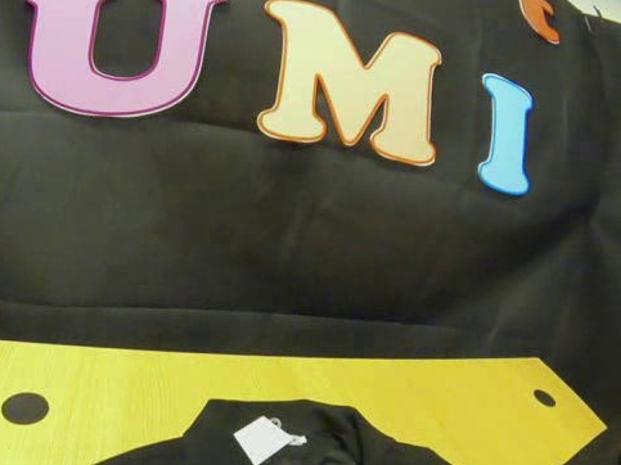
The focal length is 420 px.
What is the distance between the camera and pixel 179,213? Use a full sentence.
Answer:
Looking through the camera, pixel 179,213 is about 61.4 cm away.
distance camera pixel 405,414
Use a full sentence.
Answer:
Seen from the camera, pixel 405,414 lies at a depth of 47.3 cm.
how far away is pixel 341,189 from the camera in this shot
Use a full sentence.
Answer:
The estimated depth of pixel 341,189 from the camera is 69.2 cm.
Report the depth difference of pixel 431,183 with respect to pixel 338,384. Use a full sentence.
Answer:
The camera's distance to pixel 431,183 is greater than its distance to pixel 338,384 by 23.6 cm.
closer to camera: pixel 122,386 or pixel 138,21? Use a full sentence.
Answer:
In the depth comparison of pixel 122,386 and pixel 138,21, the closer one is pixel 122,386.
